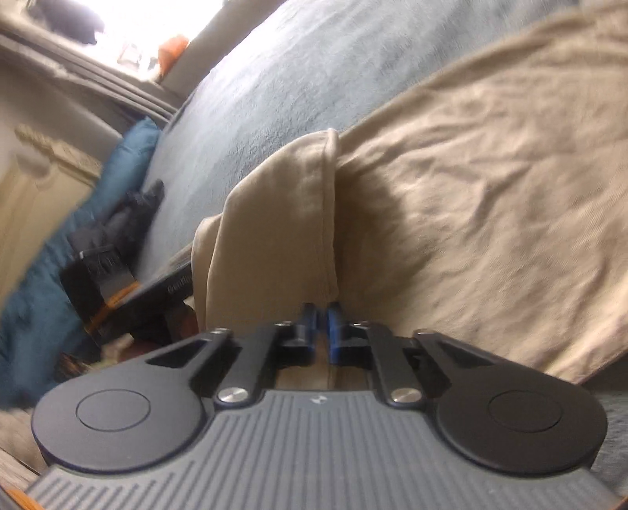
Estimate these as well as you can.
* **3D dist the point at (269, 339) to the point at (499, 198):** 12.8 centimetres.
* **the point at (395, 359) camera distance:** 7.7 centimetres.
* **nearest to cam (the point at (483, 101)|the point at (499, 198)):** The point at (499, 198).
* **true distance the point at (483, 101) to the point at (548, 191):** 8.1 centimetres.
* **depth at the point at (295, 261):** 14.8 centimetres.
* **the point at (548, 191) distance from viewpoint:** 10.9 centimetres.
